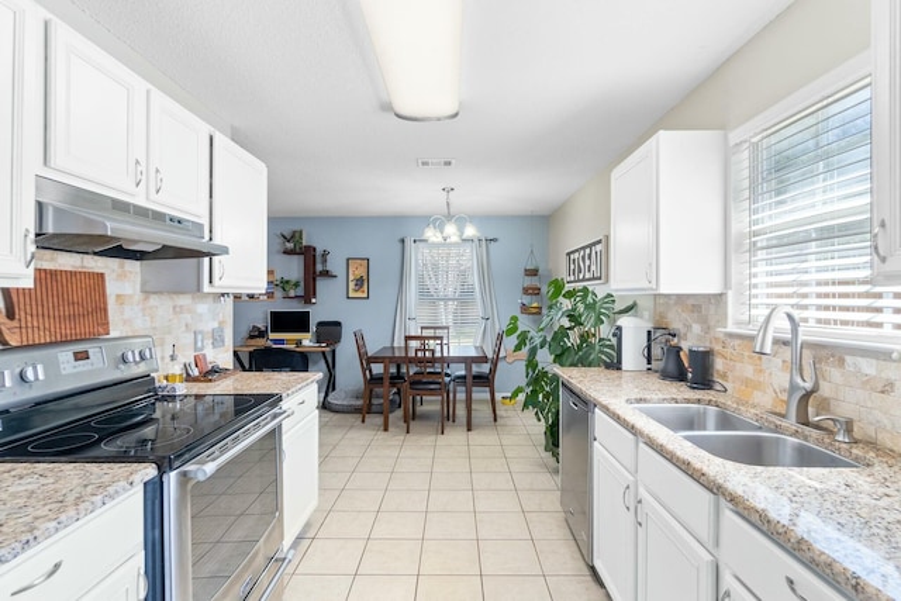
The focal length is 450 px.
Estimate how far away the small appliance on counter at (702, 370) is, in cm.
212.9
